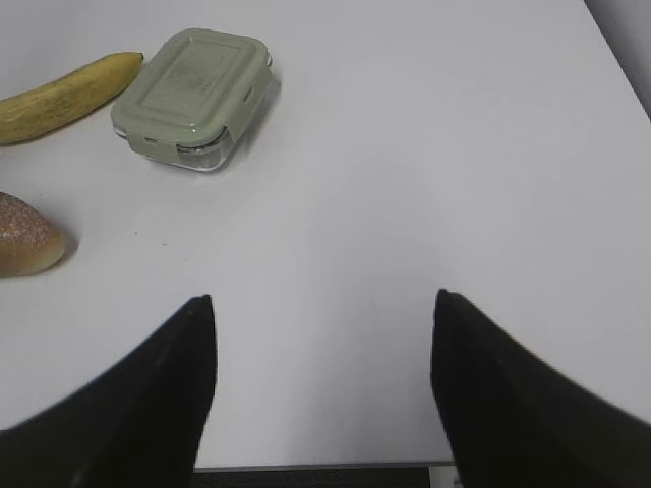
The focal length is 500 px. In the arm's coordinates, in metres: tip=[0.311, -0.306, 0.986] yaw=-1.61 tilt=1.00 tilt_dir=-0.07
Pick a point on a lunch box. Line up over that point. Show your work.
Lunch box: pixel (193, 97)
Spot straight below the gripper: (303, 464)
Error right in the picture ≈ -0.093 m
Error up in the picture ≈ 0.276 m
Picture right, in the arm's axes = (cos(yaw), sin(yaw)) = (cos(-1.61), sin(-1.61)) = (-0.039, -0.999)
Picture up, in the arm's axes = (-sin(yaw), cos(yaw)) = (0.999, -0.039)
Move = error right · picture right + error up · picture up = -0.093 · (-0.039, -0.999) + 0.276 · (0.999, -0.039) = (0.279, 0.082) m
Target = tip + move = (0.311, -0.306) + (0.279, 0.082) = (0.590, -0.224) m
Distance to move = √(0.279² + 0.082²) = 0.291 m
Lined up to begin with (within 0.02 m)? 0.291 ≥ 0.02, so no
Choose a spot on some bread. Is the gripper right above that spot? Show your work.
Bread: pixel (25, 237)
Spot straight below the gripper: (303, 464)
Error right in the picture ≈ -0.201 m
Error up in the picture ≈ 0.151 m
Picture right, in the arm's axes = (cos(yaw), sin(yaw)) = (cos(-1.61), sin(-1.61)) = (-0.039, -0.999)
Picture up, in the arm's axes = (-sin(yaw), cos(yaw)) = (0.999, -0.039)
Move = error right · picture right + error up · picture up = -0.201 · (-0.039, -0.999) + 0.151 · (0.999, -0.039) = (0.159, 0.195) m
Target = tip + move = (0.311, -0.306) + (0.159, 0.195) = (0.470, -0.111) m
Distance to move = √(0.159² + 0.195²) = 0.252 m
Lined up (within 0.02 m)? 0.252 ≥ 0.02, so no
